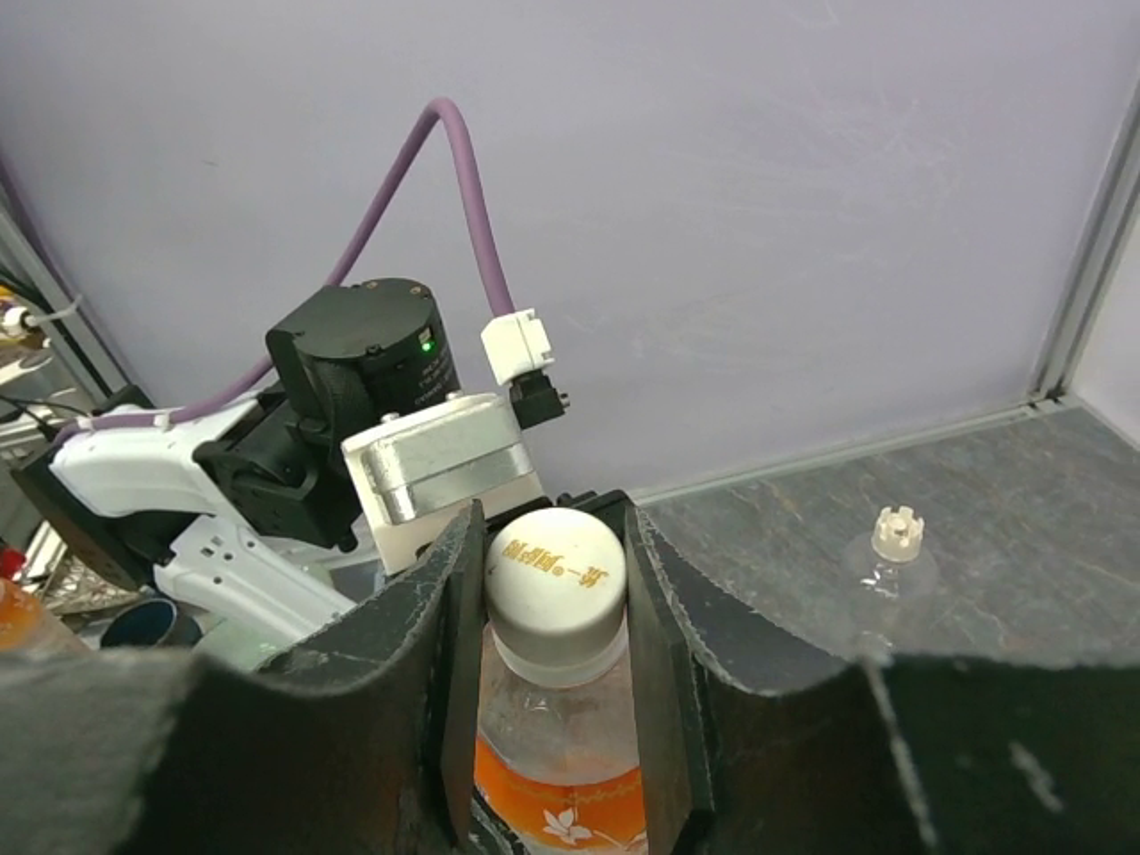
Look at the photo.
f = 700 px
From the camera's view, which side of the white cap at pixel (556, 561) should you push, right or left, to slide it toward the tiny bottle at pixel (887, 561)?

Left

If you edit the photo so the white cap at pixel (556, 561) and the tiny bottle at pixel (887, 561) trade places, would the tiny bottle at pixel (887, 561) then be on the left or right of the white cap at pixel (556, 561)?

Left

